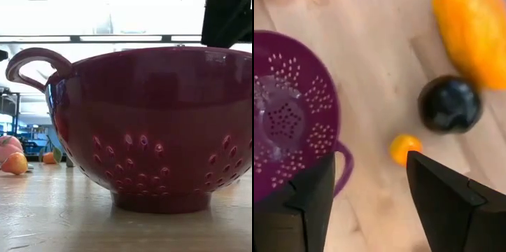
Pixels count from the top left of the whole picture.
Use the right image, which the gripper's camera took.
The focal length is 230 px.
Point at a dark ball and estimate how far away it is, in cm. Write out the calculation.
Location: (451, 105)
Edges: (450, 75), (450, 132)
Apparent size = 132 - 75 = 57 px
Physical size ~ 5.2 cm
Distance from the camera = focal length * physical size / apparent size = 230 * 5.2 / 57 = 21.0 cm
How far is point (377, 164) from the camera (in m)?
0.247
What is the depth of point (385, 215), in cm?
24.4
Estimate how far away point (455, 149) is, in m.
0.238
